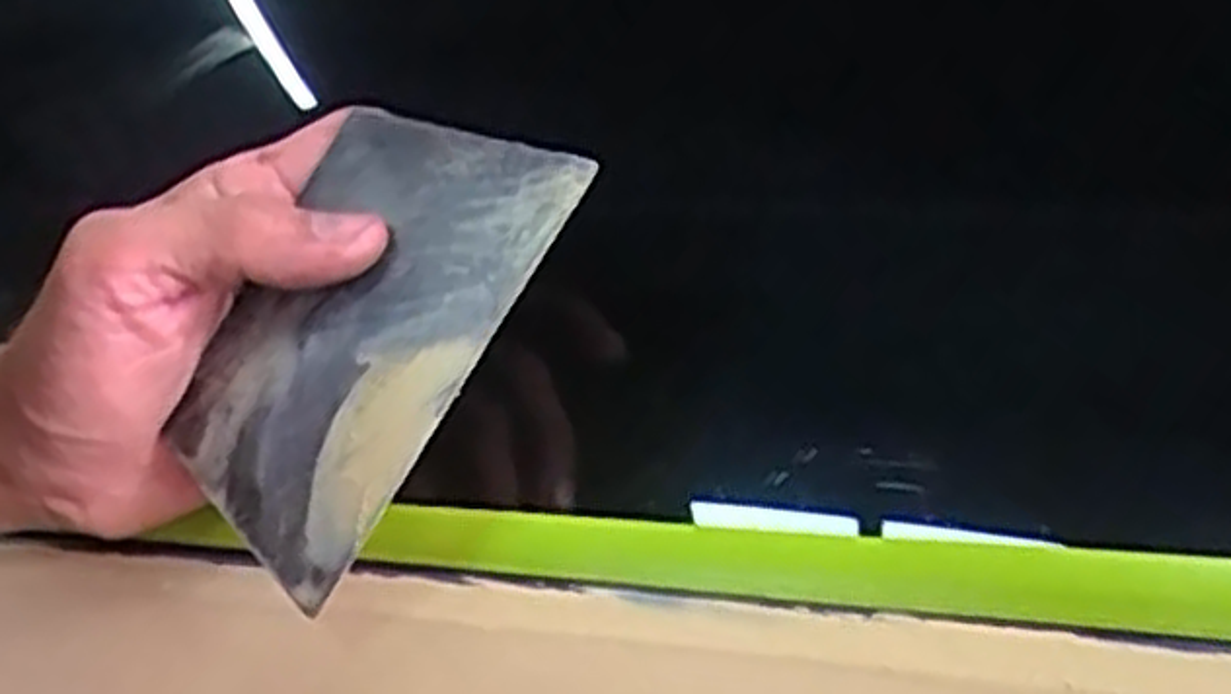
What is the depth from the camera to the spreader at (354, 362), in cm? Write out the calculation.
Opposite edges: (591, 159), (305, 615)
Actual size across the view ≈ 13.4 cm
Apparent size = sqrt((591 - 305)^2 + (615 - 159)^2) = 538 px
Focal length ≈ 1310 px
Depth = focal length * actual size / apparent size = 1310 * 13.4 / 538 = 32.6 cm
